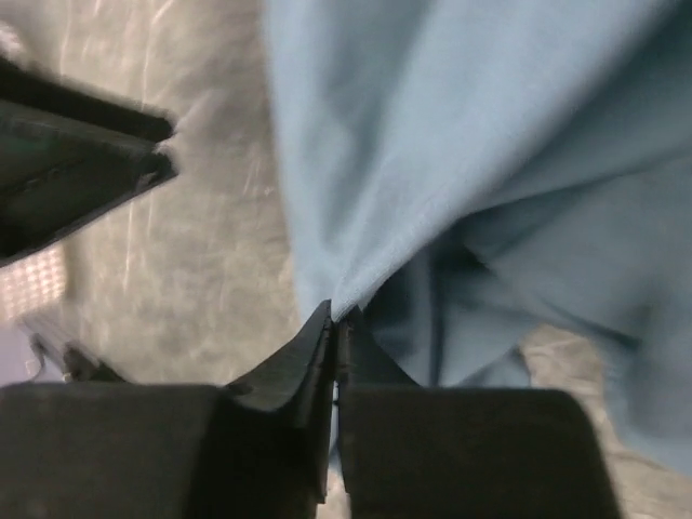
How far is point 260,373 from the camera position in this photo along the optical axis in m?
0.084

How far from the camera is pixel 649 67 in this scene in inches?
5.11

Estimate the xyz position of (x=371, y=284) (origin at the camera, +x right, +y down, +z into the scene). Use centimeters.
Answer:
(0.6, 0.9, 14.2)

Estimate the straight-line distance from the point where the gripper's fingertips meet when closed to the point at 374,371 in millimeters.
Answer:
65

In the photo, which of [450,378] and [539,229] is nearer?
[539,229]

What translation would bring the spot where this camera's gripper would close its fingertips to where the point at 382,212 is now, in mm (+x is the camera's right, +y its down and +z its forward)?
(16, -36, 18)

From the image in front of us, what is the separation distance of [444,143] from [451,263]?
5.6 centimetres

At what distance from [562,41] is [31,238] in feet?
0.692

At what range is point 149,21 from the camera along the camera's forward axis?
29.8 cm

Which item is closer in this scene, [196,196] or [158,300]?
[196,196]

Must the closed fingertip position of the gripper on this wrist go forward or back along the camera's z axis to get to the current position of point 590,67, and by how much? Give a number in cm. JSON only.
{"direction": "back", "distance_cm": 2.1}

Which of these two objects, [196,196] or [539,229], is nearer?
[539,229]

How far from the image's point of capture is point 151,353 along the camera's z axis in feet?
1.384

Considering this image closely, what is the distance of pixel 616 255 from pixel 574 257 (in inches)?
0.54

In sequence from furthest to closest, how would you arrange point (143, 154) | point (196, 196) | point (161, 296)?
point (161, 296) > point (196, 196) > point (143, 154)

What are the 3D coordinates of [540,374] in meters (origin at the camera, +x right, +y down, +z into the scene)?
(0.083, 0.053, 0.190)

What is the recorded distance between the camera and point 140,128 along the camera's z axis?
0.799 feet

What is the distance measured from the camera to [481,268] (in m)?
0.181

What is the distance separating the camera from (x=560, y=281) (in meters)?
0.162

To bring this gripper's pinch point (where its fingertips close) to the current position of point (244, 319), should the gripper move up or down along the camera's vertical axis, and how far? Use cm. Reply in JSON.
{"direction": "down", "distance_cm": 2.7}

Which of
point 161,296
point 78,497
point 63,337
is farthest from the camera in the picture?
point 63,337

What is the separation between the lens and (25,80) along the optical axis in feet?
0.700

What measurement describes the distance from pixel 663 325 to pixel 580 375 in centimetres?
4.4

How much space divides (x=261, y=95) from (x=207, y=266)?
140 mm

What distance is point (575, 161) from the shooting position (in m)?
0.146

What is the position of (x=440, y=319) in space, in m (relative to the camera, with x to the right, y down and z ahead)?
(0.038, 0.028, 0.190)

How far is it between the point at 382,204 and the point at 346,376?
0.096 m
